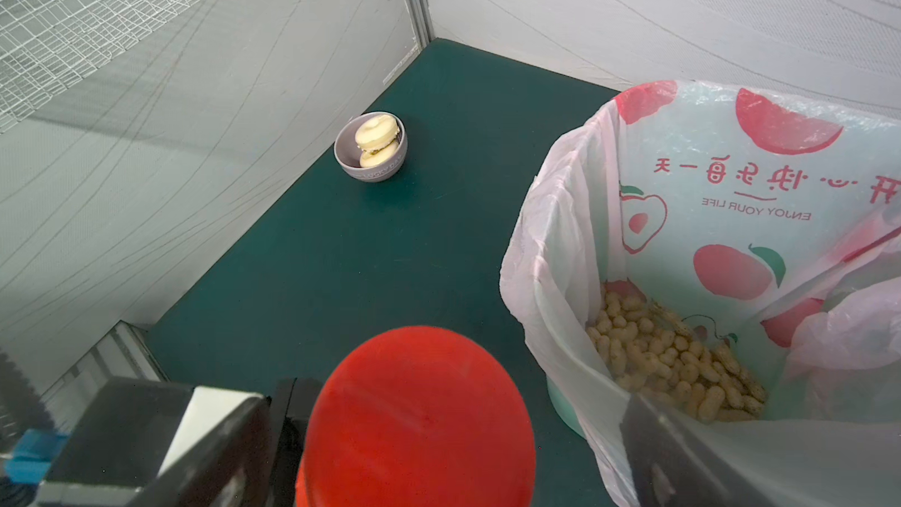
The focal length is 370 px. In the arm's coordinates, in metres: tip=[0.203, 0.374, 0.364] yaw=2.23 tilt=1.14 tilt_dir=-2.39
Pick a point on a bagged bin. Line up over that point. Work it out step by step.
Bagged bin: pixel (561, 256)
Spot straight below the gripper: (518, 496)
Error right in the picture ≈ 0.052 m
Error up in the picture ≈ 0.106 m
Picture right, in the arm's axes = (cos(yaw), sin(yaw)) = (cos(2.23), sin(2.23)) = (-0.612, 0.790)
Picture up, in the arm's axes = (-sin(yaw), cos(yaw)) = (-0.790, -0.612)
Move = error right × picture right + error up × picture up = 0.052 × (-0.612, 0.790) + 0.106 × (-0.790, -0.612) = (-0.116, -0.024) m
Target = tip + move = (0.203, 0.374) + (-0.116, -0.024) = (0.087, 0.350) m
Length of the move = √((-0.116)² + (-0.024)²) = 0.118 m
Lined up before moving (within 0.02 m)? 0.118 ≥ 0.02, so no
